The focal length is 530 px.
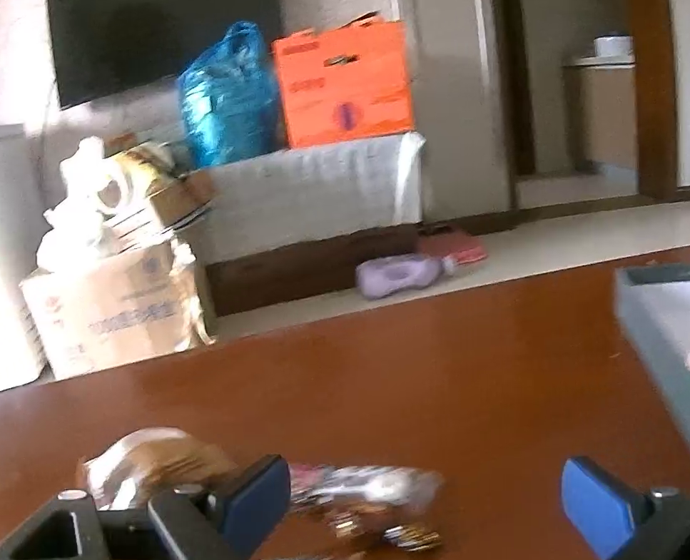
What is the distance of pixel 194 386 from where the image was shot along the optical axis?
1.323ft

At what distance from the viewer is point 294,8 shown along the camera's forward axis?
190.6 cm

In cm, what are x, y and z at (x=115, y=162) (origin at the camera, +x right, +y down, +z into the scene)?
(-62.0, -32.3, 130.5)

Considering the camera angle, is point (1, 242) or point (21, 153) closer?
point (1, 242)

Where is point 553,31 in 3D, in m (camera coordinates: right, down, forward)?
(1.376, -1.774, 3.193)

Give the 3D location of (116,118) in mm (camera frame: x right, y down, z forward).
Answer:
(-932, -658, 1926)

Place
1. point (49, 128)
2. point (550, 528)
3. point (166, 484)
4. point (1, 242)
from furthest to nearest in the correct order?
point (49, 128)
point (1, 242)
point (166, 484)
point (550, 528)

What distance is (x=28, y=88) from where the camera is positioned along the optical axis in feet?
5.966

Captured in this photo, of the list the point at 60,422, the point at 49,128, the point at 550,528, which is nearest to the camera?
the point at 550,528

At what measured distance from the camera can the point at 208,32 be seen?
1807mm

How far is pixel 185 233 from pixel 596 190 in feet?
7.581

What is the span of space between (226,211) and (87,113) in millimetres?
848

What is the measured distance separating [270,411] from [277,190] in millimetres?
1394

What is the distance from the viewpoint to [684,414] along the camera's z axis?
242 mm

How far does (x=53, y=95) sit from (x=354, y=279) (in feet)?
4.823

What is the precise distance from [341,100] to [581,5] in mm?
2631

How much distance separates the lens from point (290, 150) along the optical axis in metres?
1.754

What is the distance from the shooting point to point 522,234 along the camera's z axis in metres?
2.123

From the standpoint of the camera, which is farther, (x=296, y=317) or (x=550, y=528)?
(x=296, y=317)

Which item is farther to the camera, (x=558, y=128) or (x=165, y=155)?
(x=558, y=128)

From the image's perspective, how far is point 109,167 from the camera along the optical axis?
4.297ft

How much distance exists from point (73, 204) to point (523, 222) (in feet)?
5.956

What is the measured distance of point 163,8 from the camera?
1750 millimetres
